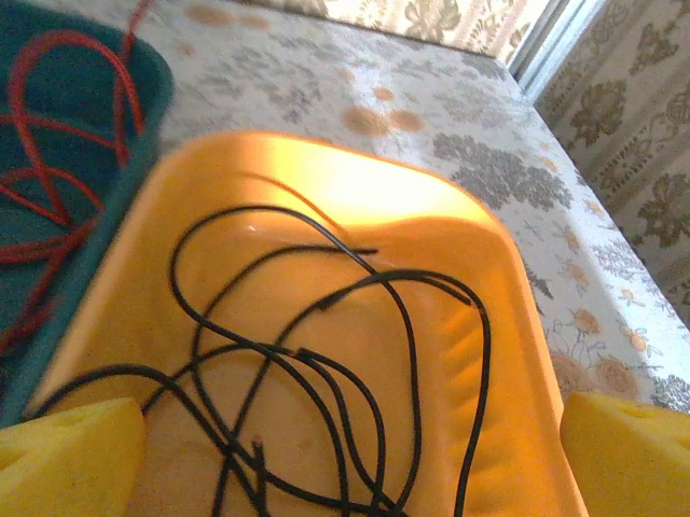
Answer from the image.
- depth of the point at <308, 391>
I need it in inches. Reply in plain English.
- The z-distance from the camera to the point at <308, 391> is 7.3 inches.
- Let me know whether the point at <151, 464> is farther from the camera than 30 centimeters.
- no
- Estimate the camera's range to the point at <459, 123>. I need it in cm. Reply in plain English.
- The z-distance from the camera to the point at <459, 123> is 38.7 centimeters.
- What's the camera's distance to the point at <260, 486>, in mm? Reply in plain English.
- The camera is separated from the point at <260, 486> by 157 millimeters.
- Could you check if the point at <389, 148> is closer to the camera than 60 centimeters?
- yes
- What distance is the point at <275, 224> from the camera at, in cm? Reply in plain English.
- The point at <275, 224> is at a depth of 23.3 centimeters.
